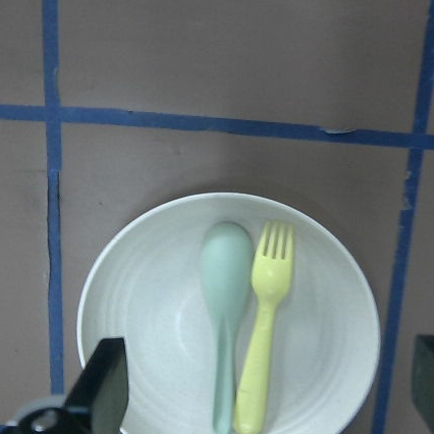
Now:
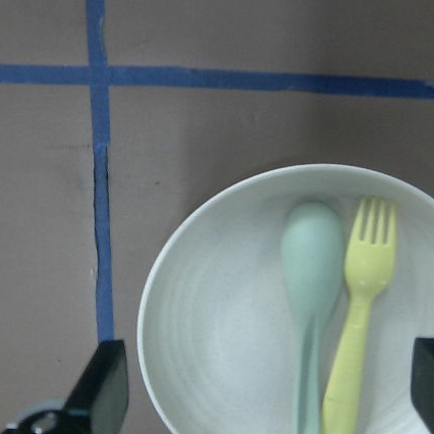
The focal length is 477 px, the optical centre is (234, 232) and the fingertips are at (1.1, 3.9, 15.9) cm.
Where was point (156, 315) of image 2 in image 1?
[95, 314]
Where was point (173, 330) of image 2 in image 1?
[111, 327]
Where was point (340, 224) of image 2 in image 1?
[250, 241]
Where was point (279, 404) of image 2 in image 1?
[200, 394]
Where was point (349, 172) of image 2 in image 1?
[255, 200]
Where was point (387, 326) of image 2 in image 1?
[291, 328]
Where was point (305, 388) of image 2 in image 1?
[220, 380]
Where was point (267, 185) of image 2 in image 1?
[187, 208]
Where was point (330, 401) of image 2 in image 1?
[243, 393]
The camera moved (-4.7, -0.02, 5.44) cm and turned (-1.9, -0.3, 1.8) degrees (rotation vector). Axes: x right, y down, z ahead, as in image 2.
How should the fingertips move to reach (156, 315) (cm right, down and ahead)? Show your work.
Same point in image 1: (95, 314)
Lens distortion: small
Corrected for the turn = (95, 314) rotated by (1.9, 0.3, -1.8) degrees = (101, 302)
Disparity in x = 101 − 156 = -55 px
Pixels from centre = 101 − 234 = -133 px
Depth = (focal length × move right − pixels from centre × move ahead) / disparity = (477 × (-4.7) − (-133) × 5.44) / (-55) = (-2241.9 − (-723.52)) / (-55) = -1518.38 / (-55) = 27.6 cm
Right of the camera = (x − centre x) × depth / focal length = (156 − 234) × 27.6 / 477 = -4.5 cm
Down from the camera = (y − centre y) × depth / focal length = (315 − 232) × 27.6 / 477 = 4.8 cm
From the fingertips = (right, down, depth) − fingertips = (-4.5, 4.8, 27.6) − (1.1, 3.9, 15.9) = (-5.6, 0.9, 11.7) cm
Would closing now pinch that exact spot? no
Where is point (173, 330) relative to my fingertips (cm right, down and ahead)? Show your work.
Same point in image 1: (111, 327)
Lens distortion: small
Corrected for the turn = (111, 327) rotated by (1.9, 0.3, -1.8) degrees = (117, 314)
Disparity in x = 117 − 173 = -56 px
Pixels from centre = 117 − 234 = -117 px
Depth = (focal length × move right − pixels from centre × move ahead) / disparity = (477 × (-4.7) − (-117) × 5.44) / (-56) = (-2241.9 − (-636.48)) / (-56) = -1605.42 / (-56) = 28.7 cm
Right of the camera = (x − centre x) × depth / focal length = (173 − 234) × 28.7 / 477 = -3.7 cm
Down from the camera = (y − centre y) × depth / focal length = (330 − 232) × 28.7 / 477 = 5.9 cm
From the fingertips = (right, down, depth) − fingertips = (-3.7, 5.9, 28.7) − (1.1, 3.9, 15.9) = (-4.8, 2.0, 12.8) cm
Would closing now pinch that exact spot? no
